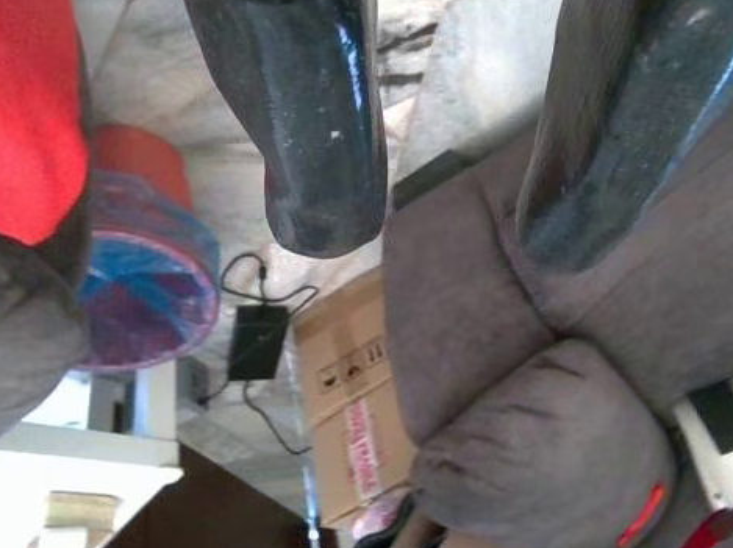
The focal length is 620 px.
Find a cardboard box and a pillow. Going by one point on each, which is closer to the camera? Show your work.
Cardboard box: at (363, 450), depth ≈ 103.0 cm
Pillow: at (555, 461), depth ≈ 69.3 cm
Compare the depths: 69.3 < 103.0
Answer: pillow
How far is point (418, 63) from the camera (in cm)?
90.3
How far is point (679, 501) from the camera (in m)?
0.972
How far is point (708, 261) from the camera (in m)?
0.704
